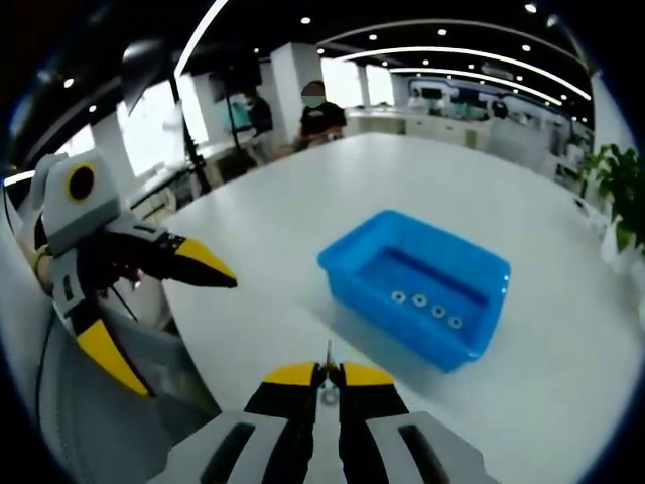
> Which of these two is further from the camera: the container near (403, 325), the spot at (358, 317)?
The spot at (358, 317).
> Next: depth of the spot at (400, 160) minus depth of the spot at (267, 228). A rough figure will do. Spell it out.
Twenty-two centimetres.
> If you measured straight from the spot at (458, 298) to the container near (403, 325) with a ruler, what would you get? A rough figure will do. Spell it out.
Nine centimetres.
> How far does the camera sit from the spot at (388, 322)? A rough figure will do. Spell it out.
Seventeen centimetres.
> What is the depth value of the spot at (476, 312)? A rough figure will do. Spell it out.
Eighteen centimetres.
